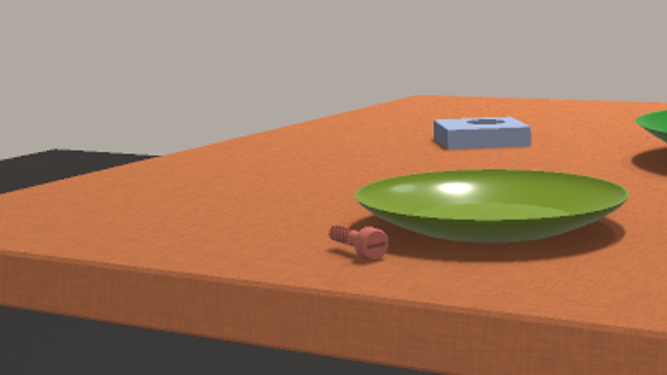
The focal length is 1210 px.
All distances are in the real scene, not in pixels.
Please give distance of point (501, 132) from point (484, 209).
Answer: 25.4 centimetres.
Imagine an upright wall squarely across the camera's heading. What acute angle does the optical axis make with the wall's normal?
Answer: 10°.
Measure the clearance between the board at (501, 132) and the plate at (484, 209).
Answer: 20.2 centimetres.
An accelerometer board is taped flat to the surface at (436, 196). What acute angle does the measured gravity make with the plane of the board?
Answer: 64°.
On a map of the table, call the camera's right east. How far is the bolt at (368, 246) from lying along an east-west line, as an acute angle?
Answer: 56°.
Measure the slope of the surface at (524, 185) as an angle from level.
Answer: 32°.
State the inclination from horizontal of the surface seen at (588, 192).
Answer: 33°.
